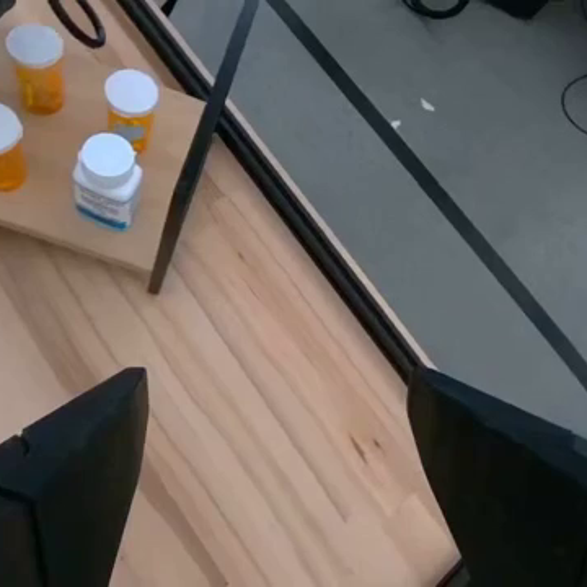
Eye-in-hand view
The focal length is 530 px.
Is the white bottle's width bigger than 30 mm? Yes
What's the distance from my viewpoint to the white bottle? The depth is 393 mm.
